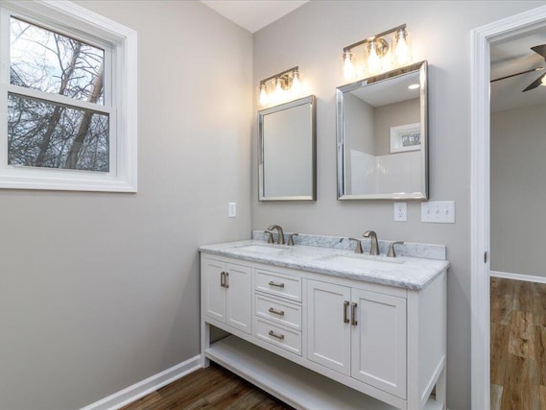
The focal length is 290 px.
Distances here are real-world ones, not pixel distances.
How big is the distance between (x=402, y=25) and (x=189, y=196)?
1.77 metres

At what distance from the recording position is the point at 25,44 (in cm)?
156

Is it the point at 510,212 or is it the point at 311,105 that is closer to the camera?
the point at 311,105

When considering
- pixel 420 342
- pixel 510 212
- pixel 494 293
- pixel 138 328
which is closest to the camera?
pixel 420 342

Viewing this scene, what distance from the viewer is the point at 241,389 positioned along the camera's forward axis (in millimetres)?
1869

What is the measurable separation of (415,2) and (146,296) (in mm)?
2473

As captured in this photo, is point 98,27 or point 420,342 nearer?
point 420,342

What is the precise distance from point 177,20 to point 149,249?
1.61 metres

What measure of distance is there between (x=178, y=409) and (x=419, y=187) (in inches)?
75.6

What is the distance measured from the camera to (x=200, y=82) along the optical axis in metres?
2.20

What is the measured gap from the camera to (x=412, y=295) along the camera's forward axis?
3.79 ft

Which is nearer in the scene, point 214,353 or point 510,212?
point 214,353

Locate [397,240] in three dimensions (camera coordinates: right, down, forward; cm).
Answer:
(77, 22, 174)

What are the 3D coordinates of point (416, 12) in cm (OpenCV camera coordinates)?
(86, -115, 169)

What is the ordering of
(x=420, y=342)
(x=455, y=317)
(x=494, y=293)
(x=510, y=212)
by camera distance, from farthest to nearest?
(x=510, y=212) > (x=494, y=293) > (x=455, y=317) > (x=420, y=342)

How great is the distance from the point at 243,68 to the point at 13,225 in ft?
6.46

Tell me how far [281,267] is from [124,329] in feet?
3.47

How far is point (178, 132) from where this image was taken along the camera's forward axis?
6.78 feet

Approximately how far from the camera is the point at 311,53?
2.19 metres

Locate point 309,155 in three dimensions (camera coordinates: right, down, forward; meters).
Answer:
(0.28, -0.38, 2.18)

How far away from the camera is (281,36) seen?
240 cm

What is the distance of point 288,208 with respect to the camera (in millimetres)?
2348

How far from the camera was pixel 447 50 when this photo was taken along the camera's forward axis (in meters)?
1.58
